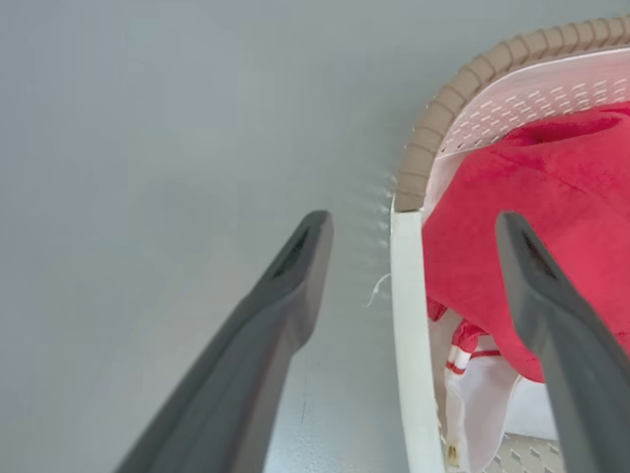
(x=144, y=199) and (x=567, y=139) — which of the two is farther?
(x=144, y=199)

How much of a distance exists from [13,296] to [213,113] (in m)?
0.161

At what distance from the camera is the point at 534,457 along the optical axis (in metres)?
0.216

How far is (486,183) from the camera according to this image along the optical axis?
0.673 ft

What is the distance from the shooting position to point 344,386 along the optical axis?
0.958 ft

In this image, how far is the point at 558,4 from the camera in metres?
0.276

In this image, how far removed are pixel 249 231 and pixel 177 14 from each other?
0.484 feet

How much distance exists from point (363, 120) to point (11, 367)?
26.3 cm

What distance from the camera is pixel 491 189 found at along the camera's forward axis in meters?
0.203

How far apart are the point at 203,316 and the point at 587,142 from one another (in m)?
0.247

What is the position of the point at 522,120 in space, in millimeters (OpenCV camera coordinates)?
(108, -61, 199)

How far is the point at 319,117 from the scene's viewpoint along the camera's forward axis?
11.03 inches

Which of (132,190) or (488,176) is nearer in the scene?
(488,176)

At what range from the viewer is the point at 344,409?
0.294 meters

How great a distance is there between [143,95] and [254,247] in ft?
0.387

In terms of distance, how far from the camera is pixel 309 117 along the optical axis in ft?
0.920

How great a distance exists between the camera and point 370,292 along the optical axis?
0.938 ft

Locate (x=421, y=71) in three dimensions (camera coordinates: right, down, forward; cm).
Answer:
(7.3, -11.6, 27.8)

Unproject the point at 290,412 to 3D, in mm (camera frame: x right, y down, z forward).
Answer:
(-15, 115, 293)

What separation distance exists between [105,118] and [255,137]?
3.56 inches

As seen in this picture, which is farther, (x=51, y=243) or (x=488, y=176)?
(x=51, y=243)
